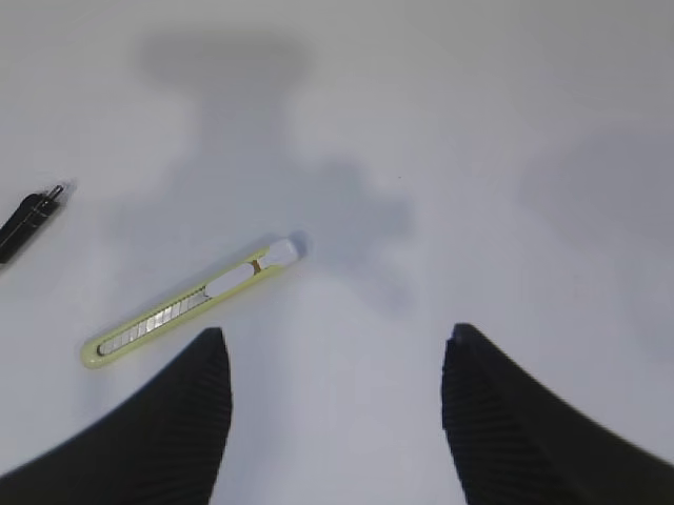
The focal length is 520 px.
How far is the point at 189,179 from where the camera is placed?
0.963 feet

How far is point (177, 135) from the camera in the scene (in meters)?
0.296

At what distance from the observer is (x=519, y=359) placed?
0.283m

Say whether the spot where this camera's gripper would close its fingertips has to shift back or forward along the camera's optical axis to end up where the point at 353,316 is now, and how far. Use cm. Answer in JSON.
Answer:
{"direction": "forward", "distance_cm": 16.4}

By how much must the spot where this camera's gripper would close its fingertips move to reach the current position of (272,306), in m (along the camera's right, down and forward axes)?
(-0.036, 0.016, 0.165)

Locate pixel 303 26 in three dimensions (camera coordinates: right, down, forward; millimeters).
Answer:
(-20, -120, 304)

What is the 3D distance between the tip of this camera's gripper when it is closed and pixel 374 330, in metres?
0.168

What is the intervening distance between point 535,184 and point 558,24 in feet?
0.317

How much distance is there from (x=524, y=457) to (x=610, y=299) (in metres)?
0.245

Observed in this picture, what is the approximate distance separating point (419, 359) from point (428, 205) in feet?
0.280

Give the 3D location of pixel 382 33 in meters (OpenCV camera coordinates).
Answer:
(0.026, -0.116, 0.304)

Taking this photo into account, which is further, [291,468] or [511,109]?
[511,109]

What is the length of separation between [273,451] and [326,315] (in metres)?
0.077

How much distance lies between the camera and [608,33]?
0.304 meters

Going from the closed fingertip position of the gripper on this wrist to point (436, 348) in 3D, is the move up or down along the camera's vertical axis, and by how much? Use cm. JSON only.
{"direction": "down", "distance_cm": 3.9}

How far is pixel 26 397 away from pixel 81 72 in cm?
18.3

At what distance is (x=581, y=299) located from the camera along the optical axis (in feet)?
0.942

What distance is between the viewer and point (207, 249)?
0.948 feet

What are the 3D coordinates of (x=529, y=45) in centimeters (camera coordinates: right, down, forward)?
(11.1, -10.8, 30.3)

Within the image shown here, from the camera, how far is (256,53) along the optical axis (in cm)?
30.2

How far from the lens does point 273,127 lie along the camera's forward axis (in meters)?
0.297

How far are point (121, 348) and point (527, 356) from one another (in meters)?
0.218

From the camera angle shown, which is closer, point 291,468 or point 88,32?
point 291,468

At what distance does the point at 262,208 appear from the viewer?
0.292 m
